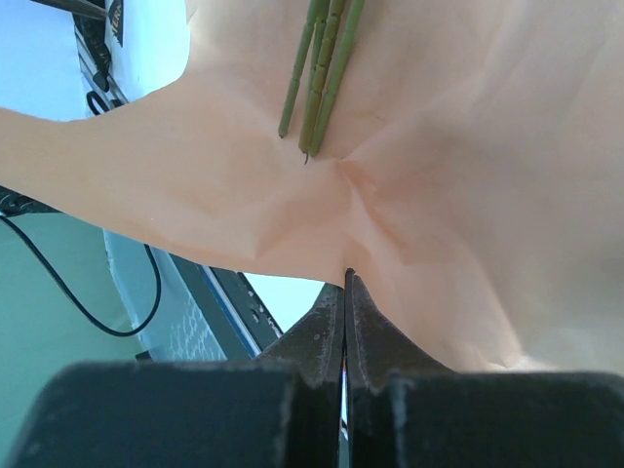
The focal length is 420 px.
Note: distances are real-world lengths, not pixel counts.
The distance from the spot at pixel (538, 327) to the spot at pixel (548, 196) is 4.7cm.
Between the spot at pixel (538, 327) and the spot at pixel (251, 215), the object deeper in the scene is the spot at pixel (251, 215).
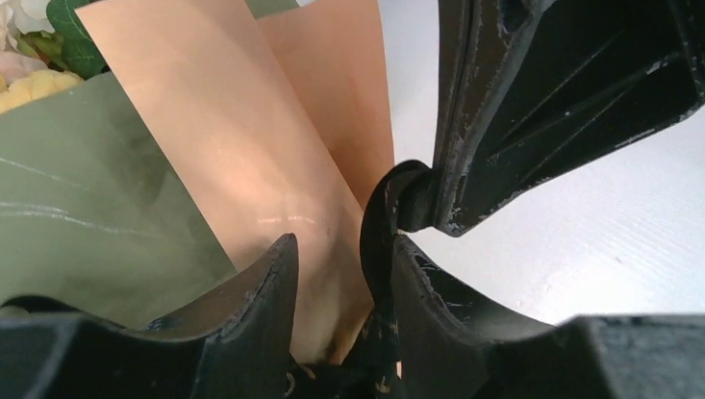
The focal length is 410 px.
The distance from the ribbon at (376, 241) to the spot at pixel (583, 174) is 19.8cm.
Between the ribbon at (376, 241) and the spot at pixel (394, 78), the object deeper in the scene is the spot at pixel (394, 78).
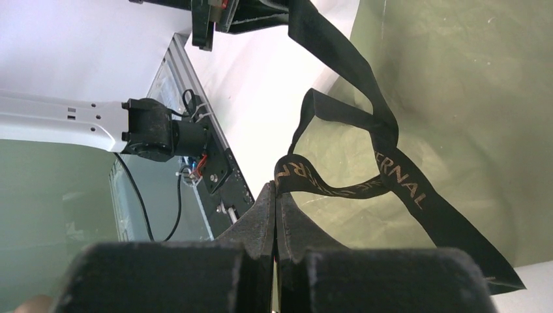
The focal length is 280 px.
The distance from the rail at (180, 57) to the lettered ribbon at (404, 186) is 57.6cm.
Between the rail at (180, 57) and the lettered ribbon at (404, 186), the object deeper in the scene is the rail.
